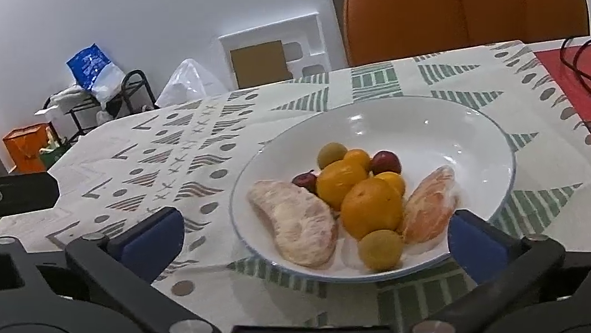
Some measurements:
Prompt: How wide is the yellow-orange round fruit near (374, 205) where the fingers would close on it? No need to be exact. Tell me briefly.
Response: I'd estimate 4 cm.

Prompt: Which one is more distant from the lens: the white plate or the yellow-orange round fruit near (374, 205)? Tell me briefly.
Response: Probably the white plate.

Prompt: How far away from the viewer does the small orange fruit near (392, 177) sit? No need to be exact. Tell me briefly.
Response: It's about 29 cm away.

